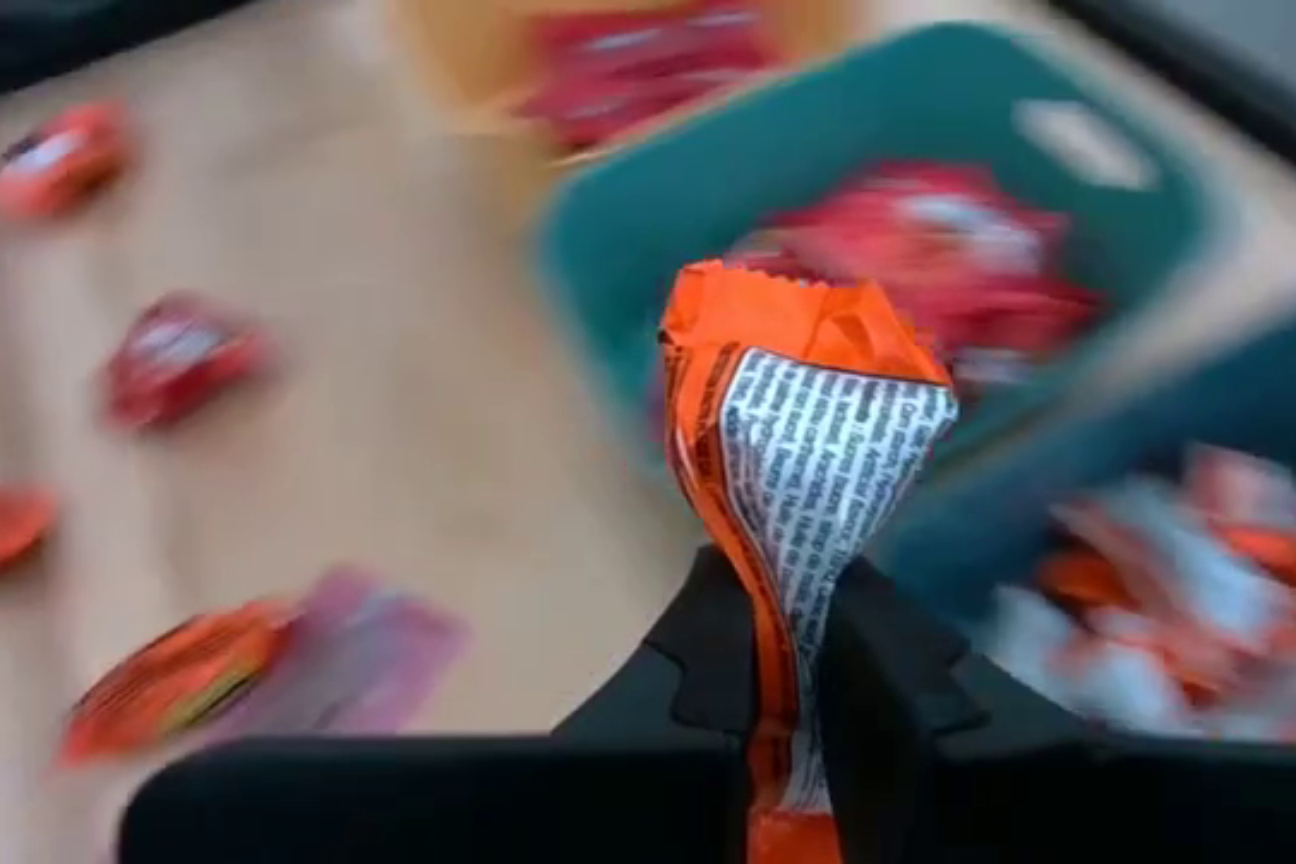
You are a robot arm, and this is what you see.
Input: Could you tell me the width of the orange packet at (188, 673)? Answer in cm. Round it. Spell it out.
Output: three centimetres
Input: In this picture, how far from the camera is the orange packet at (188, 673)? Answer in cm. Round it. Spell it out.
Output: twenty-six centimetres
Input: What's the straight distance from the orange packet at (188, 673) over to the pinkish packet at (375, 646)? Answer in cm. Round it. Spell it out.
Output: six centimetres
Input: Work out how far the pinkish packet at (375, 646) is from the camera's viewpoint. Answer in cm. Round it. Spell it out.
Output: twenty-seven centimetres
